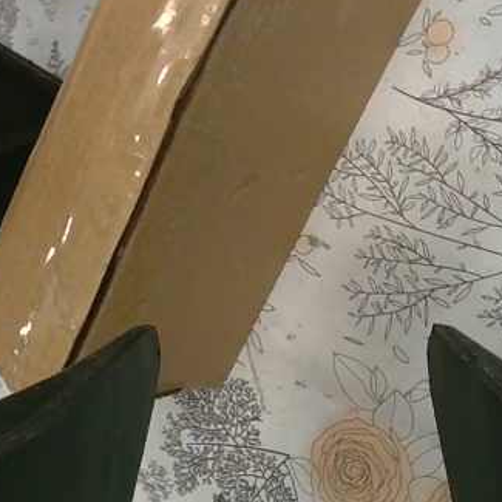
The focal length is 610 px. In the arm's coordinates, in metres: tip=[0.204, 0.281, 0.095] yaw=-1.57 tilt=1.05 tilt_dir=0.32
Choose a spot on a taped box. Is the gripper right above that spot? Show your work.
Taped box: at (252, 16)
Spot straight below the gripper: (402, 334)
Offset right in the picture ≈ -0.010 m
Offset up in the picture ≈ 0.083 m
Picture right, in the arm's axes = (cos(yaw), sin(yaw)) = (cos(-1.57), sin(-1.57)) = (0.001, -1.000)
Picture up, in the arm's axes = (-sin(yaw), cos(yaw)) = (1.000, 0.001)
Move = offset right × picture right + offset up × picture up = -0.010 × (0.001, -1.000) + 0.083 × (1.000, 0.001) = (0.083, 0.010) m
New position = tip + move = (0.204, 0.281) + (0.083, 0.010) = (0.287, 0.291) m
Distance to move = √(0.083² + 0.010²) = 0.084 m
Lined up (within 0.02 m)? 0.084 ≥ 0.02, so no
